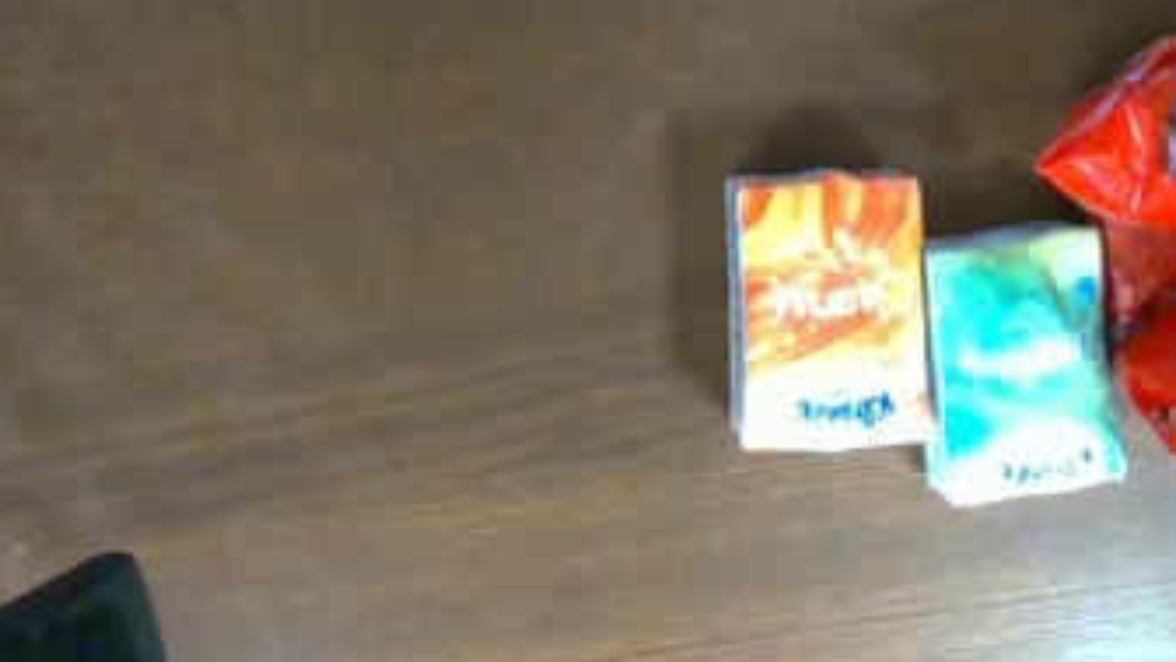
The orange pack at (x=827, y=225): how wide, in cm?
5.2 cm or so.
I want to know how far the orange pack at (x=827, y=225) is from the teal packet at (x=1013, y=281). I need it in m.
0.055 m or so.
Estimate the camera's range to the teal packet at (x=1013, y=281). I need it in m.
Somewhere near 0.316 m.
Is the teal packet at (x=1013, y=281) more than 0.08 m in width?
No
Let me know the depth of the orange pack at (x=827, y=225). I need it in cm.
30.9 cm or so.
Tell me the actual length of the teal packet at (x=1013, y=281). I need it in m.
Around 0.074 m, longest side.
